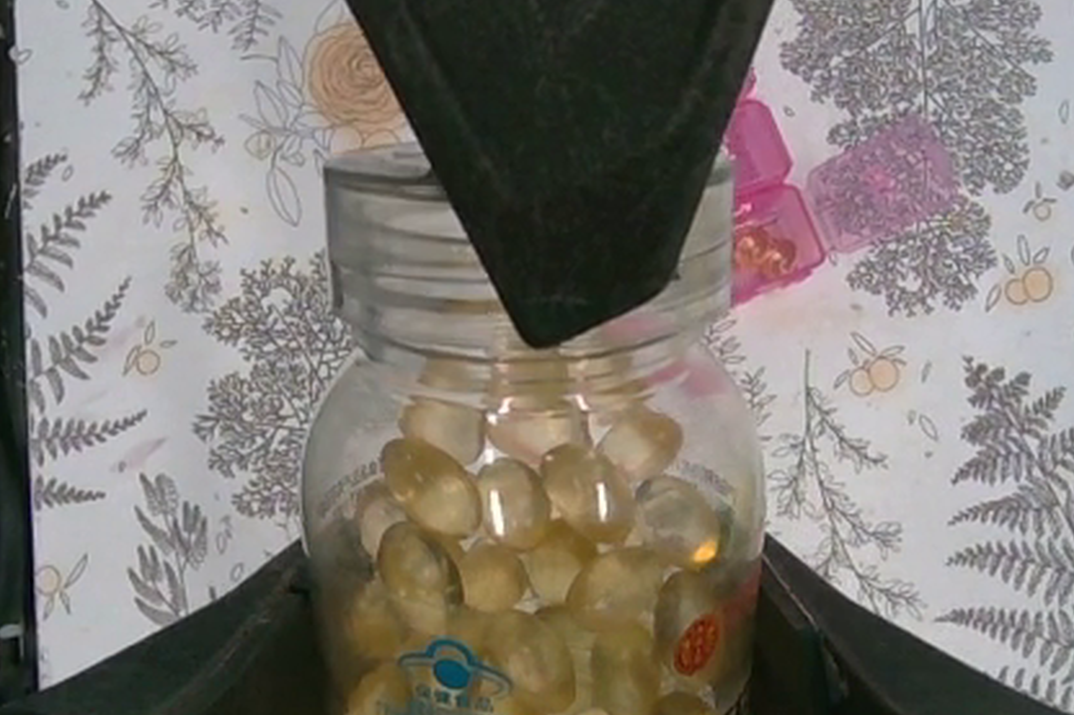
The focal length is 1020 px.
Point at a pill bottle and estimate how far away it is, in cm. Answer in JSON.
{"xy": [535, 520], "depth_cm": 9.0}
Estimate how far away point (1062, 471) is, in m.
0.320
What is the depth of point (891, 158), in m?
0.330
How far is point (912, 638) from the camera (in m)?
0.097
